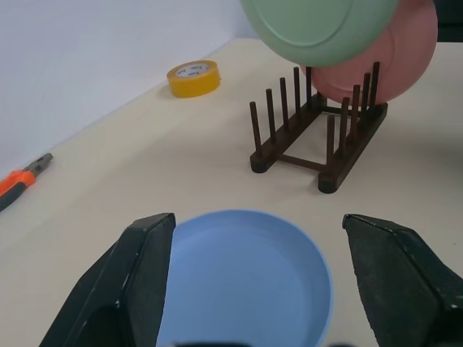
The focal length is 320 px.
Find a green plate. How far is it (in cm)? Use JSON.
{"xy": [313, 32], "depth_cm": 32.0}
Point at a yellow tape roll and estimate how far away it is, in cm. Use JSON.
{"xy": [194, 79], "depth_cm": 62.2}
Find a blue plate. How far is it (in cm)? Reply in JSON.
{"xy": [249, 282], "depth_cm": 28.9}
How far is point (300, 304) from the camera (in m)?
0.263
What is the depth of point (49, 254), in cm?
36.5
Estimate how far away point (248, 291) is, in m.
0.282
